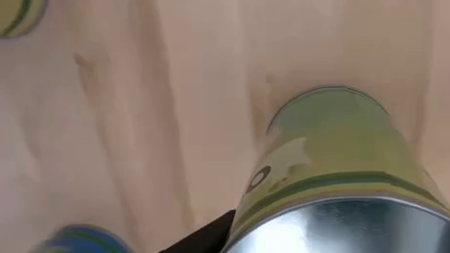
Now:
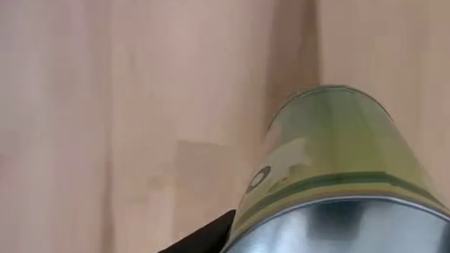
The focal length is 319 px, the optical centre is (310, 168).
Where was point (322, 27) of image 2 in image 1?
out of view
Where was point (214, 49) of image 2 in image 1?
out of view
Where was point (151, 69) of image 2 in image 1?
out of view
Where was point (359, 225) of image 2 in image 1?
moved
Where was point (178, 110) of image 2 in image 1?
out of view
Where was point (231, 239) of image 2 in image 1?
on the gripper
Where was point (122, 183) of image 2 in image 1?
[428, 129]
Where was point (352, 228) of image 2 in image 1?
moved
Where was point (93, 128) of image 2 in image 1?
[397, 50]
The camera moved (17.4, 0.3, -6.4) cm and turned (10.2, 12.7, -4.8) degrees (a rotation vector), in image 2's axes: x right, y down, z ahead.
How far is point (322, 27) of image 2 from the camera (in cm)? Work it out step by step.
Match in image 1: out of view, so can't triangulate
Estimated depth ≈ 20.2 cm
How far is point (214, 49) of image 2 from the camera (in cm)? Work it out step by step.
Match in image 1: out of view, so can't triangulate
Estimated depth ≈ 23.5 cm
